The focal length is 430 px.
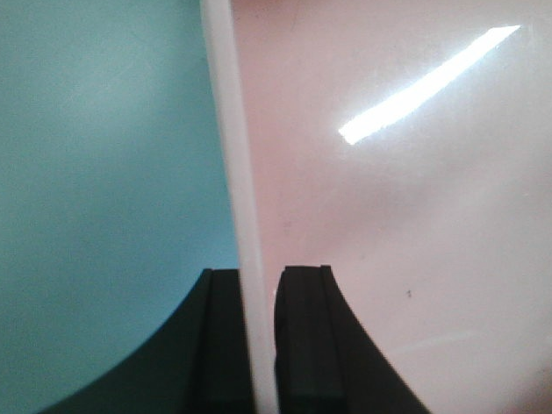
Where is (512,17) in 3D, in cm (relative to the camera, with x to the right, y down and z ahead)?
(10.3, -8.3, 18.9)

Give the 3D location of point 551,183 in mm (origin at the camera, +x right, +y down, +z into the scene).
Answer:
(133, -11, 213)

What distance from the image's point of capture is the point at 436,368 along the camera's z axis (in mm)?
217

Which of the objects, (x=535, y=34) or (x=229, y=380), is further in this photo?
(x=535, y=34)

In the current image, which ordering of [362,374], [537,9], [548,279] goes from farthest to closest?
[548,279] > [537,9] > [362,374]

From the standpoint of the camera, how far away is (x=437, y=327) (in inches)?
8.44

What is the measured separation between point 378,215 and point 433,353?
7.2 centimetres

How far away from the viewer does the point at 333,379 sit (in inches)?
2.91

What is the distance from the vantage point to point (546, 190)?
0.214m

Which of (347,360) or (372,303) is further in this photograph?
(372,303)

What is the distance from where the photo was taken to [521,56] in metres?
0.198

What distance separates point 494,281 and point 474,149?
0.063 meters

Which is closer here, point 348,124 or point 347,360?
point 347,360

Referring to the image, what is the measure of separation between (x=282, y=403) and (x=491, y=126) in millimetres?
182

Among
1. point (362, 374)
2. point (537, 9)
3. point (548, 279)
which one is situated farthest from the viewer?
point (548, 279)

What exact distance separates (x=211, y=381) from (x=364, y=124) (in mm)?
149

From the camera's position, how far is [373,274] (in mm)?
213

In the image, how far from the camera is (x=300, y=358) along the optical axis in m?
0.079

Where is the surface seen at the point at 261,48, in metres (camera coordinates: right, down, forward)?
(-0.007, -0.072, 0.194)

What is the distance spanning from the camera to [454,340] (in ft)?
0.708

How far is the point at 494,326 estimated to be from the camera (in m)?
0.213

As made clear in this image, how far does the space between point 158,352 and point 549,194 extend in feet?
0.681
